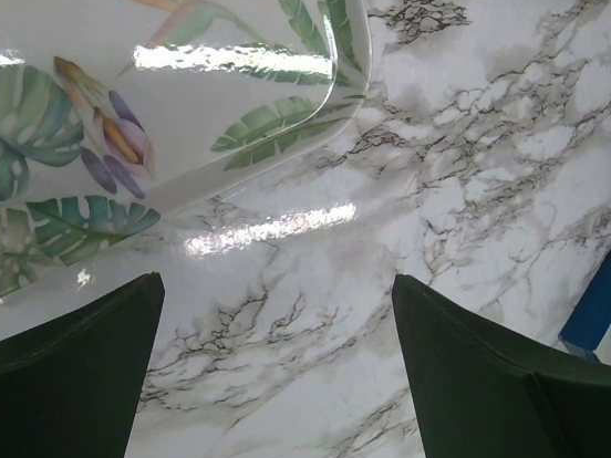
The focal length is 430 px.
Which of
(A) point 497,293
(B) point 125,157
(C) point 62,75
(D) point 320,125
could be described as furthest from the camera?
(A) point 497,293

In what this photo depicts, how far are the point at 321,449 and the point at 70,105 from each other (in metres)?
0.27

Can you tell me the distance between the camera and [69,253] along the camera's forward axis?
17.3 centimetres

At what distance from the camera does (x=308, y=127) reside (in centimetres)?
22.7

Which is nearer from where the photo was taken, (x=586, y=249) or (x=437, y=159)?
(x=437, y=159)

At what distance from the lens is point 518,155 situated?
34.2 centimetres

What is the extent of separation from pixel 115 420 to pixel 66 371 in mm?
31

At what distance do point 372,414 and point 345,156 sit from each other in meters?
0.20

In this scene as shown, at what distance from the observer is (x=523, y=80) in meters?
0.32

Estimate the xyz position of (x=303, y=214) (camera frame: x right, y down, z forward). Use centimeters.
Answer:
(-0.1, -0.9, 25.0)

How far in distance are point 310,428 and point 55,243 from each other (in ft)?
0.68

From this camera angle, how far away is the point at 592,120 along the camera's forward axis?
0.39m

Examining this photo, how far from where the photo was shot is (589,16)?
347mm

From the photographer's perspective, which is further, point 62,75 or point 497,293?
point 497,293

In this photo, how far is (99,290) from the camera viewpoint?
0.656 feet

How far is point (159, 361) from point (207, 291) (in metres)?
0.04

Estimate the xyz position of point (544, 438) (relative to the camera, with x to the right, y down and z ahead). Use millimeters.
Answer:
(34, 30, 62)

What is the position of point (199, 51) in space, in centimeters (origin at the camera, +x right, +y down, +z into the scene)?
(-4.7, -8.0, 19.3)

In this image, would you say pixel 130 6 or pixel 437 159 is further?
pixel 437 159

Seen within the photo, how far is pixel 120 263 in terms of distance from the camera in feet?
0.66

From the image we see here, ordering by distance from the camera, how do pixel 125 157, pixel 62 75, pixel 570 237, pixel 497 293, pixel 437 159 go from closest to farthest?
1. pixel 62 75
2. pixel 125 157
3. pixel 437 159
4. pixel 497 293
5. pixel 570 237

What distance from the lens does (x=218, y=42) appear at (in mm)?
196

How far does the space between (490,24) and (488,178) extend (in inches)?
4.22
